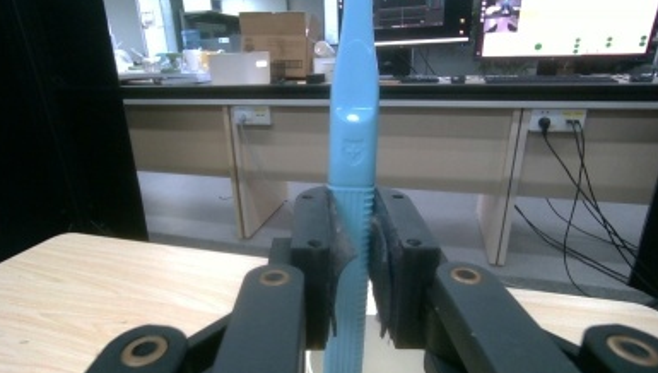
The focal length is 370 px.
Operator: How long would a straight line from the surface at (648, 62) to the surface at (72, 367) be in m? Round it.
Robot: 2.0
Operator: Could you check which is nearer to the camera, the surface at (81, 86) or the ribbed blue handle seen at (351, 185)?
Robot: ribbed blue handle seen at (351, 185)
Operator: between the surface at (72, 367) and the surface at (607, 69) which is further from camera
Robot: surface at (607, 69)
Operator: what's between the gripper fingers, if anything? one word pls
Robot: Handle
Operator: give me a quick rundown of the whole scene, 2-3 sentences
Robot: A black two-finger gripper is over a light wood-grain tabletop, with a long blue ribbed object upright between its fingers. Behind it is a long desk with cardboard boxes, clutter and lit monitors. Black cables hang from a wall outlet under the desk on the right.
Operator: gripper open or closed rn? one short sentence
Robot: The gripper is closed on a blue object.
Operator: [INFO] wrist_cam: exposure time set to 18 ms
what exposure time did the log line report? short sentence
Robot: The exposure time was set to 18 ms.
